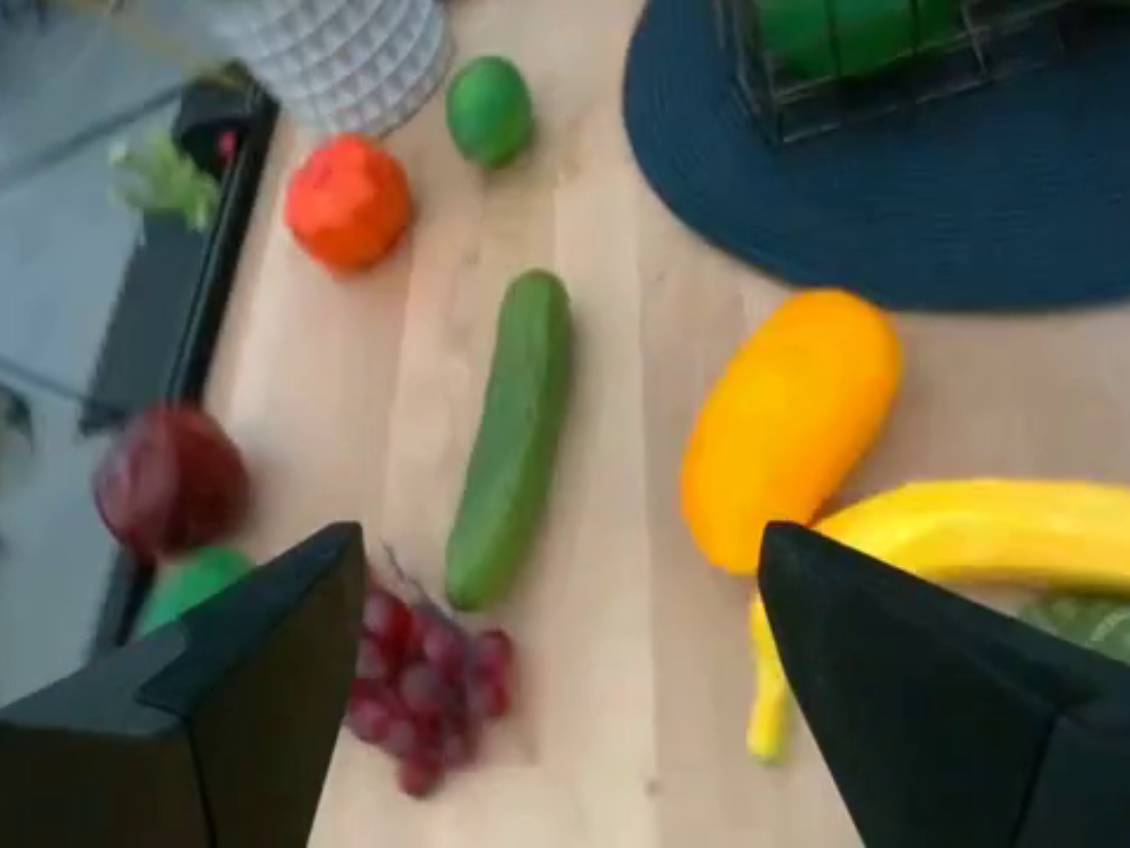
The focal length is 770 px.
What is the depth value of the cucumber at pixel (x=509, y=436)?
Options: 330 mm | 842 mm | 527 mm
330 mm
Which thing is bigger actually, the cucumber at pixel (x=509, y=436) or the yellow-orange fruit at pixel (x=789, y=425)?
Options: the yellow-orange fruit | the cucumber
the cucumber
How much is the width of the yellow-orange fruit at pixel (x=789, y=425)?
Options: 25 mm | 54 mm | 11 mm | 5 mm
54 mm
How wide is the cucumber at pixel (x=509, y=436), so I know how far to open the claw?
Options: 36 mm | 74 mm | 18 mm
36 mm
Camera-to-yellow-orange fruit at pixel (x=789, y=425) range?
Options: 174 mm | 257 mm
257 mm
